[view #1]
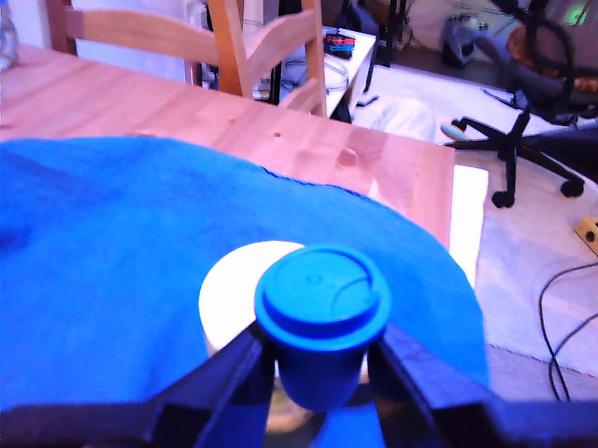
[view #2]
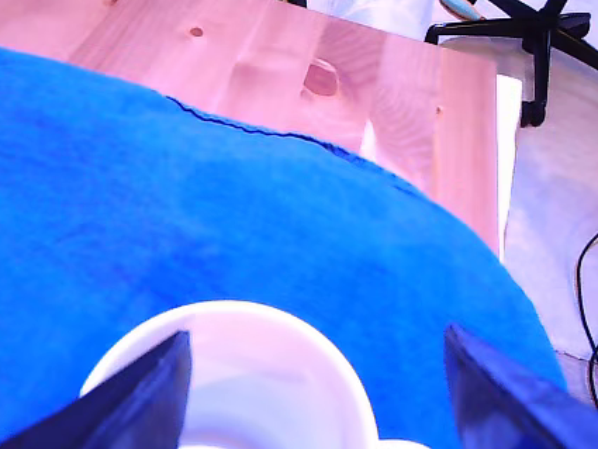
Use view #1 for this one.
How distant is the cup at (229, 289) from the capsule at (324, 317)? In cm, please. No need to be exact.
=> 14 cm
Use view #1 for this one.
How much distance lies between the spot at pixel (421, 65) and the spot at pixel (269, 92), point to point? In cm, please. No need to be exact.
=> 193 cm
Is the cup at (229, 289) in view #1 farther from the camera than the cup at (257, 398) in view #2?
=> yes
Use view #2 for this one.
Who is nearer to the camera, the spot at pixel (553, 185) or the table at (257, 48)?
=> the table at (257, 48)
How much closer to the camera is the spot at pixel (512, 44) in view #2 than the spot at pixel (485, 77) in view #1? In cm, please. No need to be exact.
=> 85 cm
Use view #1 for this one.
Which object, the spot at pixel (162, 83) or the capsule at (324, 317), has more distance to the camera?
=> the spot at pixel (162, 83)
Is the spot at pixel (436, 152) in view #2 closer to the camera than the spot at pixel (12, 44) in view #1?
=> yes
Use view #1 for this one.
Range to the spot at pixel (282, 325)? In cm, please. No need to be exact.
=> 10 cm
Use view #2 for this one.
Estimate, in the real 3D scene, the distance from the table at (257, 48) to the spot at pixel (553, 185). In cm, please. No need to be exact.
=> 128 cm
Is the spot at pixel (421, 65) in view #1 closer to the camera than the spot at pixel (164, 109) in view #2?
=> no
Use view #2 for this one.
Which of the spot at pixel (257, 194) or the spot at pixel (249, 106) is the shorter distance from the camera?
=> the spot at pixel (257, 194)
